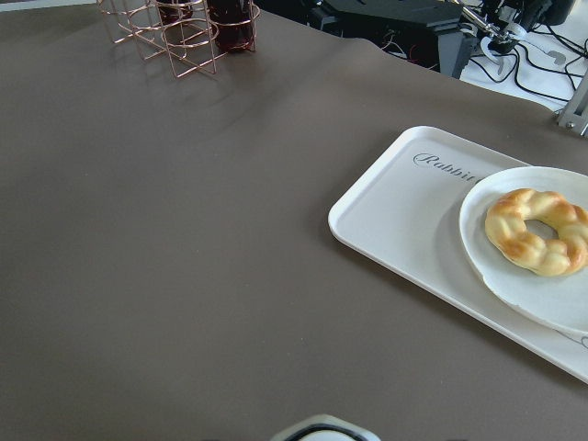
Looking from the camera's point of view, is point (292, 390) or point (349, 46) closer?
point (292, 390)

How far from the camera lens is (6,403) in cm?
35.2

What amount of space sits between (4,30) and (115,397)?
77.1 centimetres

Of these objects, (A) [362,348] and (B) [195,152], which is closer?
(A) [362,348]

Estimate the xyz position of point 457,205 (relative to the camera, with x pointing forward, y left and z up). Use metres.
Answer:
(0.474, -0.181, 0.015)

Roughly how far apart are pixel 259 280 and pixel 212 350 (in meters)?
0.081

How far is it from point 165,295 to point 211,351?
0.254 ft

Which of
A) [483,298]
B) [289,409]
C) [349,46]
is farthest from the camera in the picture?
[349,46]

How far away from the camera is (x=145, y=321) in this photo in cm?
39.7

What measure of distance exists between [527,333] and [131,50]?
27.94 inches

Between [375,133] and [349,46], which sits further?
[349,46]

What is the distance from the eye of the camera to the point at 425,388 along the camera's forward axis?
350 mm

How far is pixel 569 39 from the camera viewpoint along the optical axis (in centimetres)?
90.8

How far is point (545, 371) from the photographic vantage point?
355mm

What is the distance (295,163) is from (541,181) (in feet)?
0.917

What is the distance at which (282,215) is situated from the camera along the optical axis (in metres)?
0.475

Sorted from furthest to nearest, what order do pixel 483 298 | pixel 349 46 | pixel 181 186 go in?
pixel 349 46
pixel 181 186
pixel 483 298

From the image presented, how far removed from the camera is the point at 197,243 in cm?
45.4

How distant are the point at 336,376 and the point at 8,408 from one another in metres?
0.274

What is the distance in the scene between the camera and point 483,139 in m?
0.546

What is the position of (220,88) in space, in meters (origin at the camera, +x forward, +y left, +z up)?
(0.640, 0.113, 0.196)

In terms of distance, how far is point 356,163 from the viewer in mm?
525

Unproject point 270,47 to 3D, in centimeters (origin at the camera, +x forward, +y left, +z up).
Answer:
(71.3, 4.1, 28.8)
